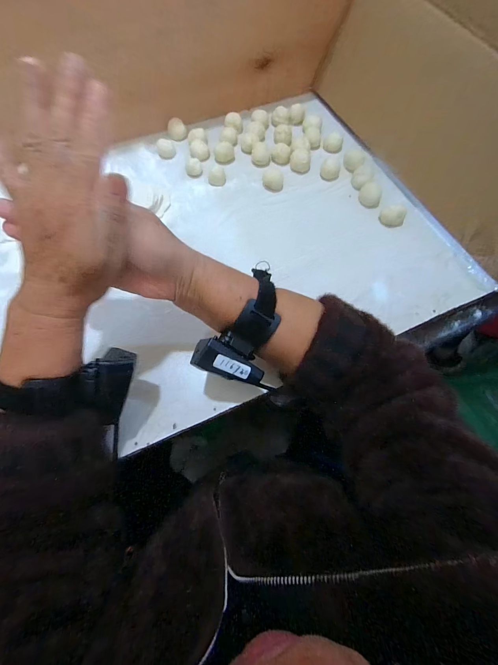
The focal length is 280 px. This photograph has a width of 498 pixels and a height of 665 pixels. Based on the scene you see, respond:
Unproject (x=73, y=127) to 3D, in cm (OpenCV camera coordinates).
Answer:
(-11.9, -13.9, 19.0)

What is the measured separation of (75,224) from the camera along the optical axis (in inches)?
7.79

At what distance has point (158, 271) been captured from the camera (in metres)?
0.246

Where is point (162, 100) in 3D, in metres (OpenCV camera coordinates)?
(-0.140, -0.374, 0.453)

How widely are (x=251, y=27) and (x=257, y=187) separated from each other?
0.753 ft

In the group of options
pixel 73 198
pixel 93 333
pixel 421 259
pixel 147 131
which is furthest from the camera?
pixel 147 131

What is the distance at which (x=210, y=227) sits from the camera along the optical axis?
0.416m

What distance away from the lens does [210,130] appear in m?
0.466

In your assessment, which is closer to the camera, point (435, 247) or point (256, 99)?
point (435, 247)

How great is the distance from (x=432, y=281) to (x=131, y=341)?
41.9 centimetres

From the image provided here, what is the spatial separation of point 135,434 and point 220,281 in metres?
0.201

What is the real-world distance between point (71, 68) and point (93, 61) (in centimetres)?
28.3

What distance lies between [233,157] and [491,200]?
372 millimetres

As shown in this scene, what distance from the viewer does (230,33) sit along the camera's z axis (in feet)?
1.381

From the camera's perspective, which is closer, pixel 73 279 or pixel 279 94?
pixel 73 279

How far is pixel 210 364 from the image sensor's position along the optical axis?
0.268 m

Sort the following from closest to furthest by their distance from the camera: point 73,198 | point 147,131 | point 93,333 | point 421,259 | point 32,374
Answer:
point 73,198 < point 32,374 < point 93,333 < point 421,259 < point 147,131

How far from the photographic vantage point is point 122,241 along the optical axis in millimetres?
216

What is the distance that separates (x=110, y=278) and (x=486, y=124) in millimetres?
494

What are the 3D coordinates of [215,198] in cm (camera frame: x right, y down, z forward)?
(-5.2, -20.6, 43.4)

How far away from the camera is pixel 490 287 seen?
1.244 feet

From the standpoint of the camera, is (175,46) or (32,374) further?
(175,46)

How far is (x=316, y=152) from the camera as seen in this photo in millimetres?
470
